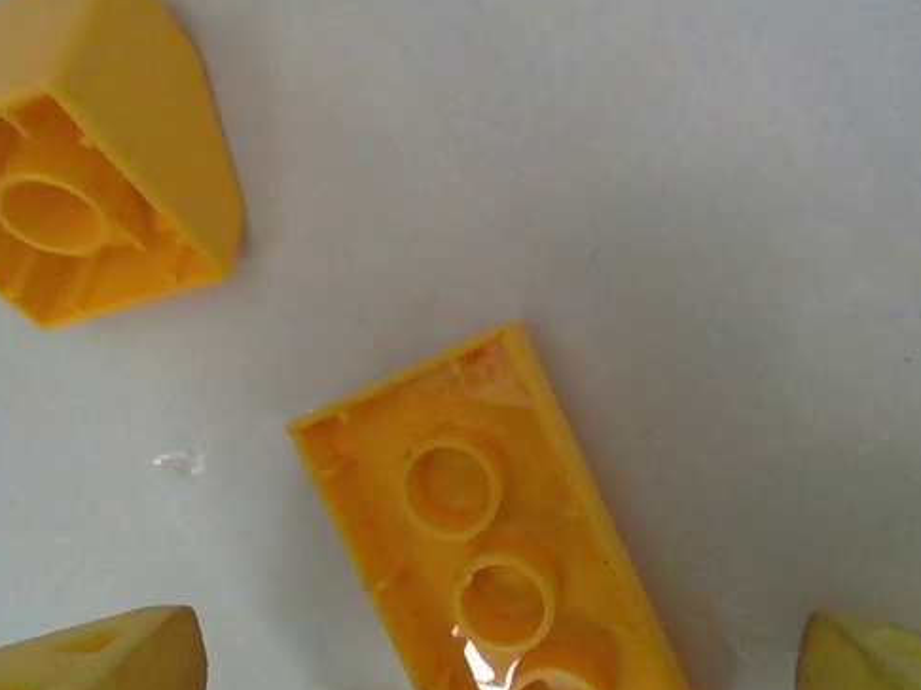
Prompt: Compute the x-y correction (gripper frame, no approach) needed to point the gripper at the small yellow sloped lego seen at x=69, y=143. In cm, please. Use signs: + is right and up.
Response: -5.0, +5.8

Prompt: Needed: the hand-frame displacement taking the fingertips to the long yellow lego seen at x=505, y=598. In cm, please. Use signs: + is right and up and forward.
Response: +0.0, +0.4, +0.4

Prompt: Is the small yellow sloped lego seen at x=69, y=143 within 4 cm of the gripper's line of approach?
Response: No

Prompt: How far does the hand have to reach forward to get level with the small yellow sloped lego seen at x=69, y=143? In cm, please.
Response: 1.8

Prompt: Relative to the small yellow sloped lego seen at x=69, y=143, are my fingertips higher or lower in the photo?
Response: Lower

